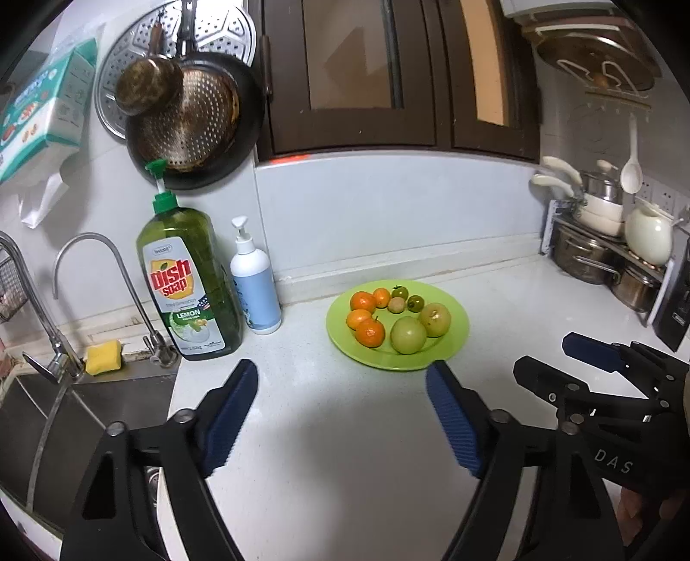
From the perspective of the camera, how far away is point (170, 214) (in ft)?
0.894

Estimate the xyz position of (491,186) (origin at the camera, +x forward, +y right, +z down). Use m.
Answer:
(0.484, 0.331, -0.236)

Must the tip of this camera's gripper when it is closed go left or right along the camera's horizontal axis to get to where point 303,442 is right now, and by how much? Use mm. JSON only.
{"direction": "left", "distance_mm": 40}

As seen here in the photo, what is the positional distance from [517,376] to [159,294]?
15.28 inches

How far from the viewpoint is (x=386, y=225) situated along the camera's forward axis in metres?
0.474

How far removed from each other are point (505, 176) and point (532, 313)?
1.039 ft

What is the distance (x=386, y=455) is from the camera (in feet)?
0.758

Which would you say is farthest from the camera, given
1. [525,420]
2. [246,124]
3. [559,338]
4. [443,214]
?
[443,214]

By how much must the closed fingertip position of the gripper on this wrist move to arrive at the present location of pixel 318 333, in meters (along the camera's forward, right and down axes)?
(0.277, -0.035, 0.028)

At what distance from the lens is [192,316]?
1.043 ft

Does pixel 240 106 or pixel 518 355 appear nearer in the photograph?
pixel 240 106

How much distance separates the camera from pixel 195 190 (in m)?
0.351

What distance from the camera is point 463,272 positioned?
0.541m

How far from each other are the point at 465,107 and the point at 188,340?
709 millimetres

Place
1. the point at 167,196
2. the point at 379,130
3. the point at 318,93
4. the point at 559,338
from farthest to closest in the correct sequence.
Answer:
the point at 379,130, the point at 318,93, the point at 559,338, the point at 167,196

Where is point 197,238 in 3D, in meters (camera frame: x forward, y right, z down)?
(0.291, -0.180, -0.068)

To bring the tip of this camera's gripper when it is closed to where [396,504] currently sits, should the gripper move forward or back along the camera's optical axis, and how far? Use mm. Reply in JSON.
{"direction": "forward", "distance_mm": 53}

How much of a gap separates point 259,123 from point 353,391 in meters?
0.394

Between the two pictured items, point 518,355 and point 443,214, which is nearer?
point 518,355

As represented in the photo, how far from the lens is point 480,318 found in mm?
403

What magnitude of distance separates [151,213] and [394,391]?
457mm

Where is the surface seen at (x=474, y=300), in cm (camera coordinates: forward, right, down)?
(45.2, 24.7, 1.3)

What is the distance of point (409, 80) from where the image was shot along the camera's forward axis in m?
0.394

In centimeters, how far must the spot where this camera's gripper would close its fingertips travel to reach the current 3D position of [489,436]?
8.1

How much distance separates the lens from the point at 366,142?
1.472 ft

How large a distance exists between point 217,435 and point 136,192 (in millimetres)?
440
